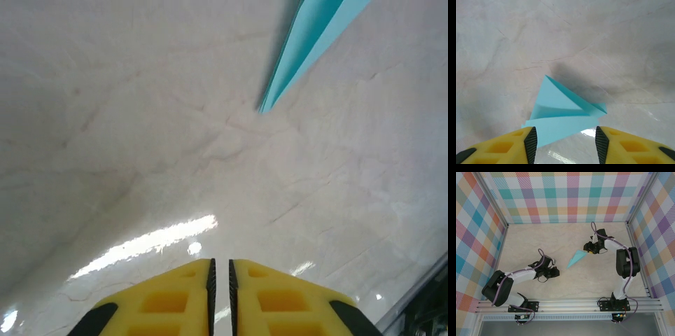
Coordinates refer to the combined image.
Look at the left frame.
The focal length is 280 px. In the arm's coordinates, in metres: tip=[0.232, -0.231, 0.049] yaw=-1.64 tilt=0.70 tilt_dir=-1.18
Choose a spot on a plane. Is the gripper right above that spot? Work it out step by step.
Plane: at (300, 52)
Where the gripper would land: (171, 238)
Gap right in the image ≈ 0.073 m
Gap up in the image ≈ 0.086 m
Image right, in the arm's axes = (cos(yaw), sin(yaw)) = (cos(-1.64), sin(-1.64)) = (-0.069, -0.998)
Image up, in the arm's axes = (-sin(yaw), cos(yaw)) = (0.998, -0.069)
Move = gap right × image right + gap up × image up = 0.073 × (-0.069, -0.998) + 0.086 × (0.998, -0.069) = (0.081, -0.079) m
Goal = tip + move = (0.232, -0.231) + (0.081, -0.079) = (0.313, -0.310) m
Distance to move = √(0.081² + (-0.079)²) = 0.113 m
Lined up (within 0.02 m)? 0.113 ≥ 0.02, so no
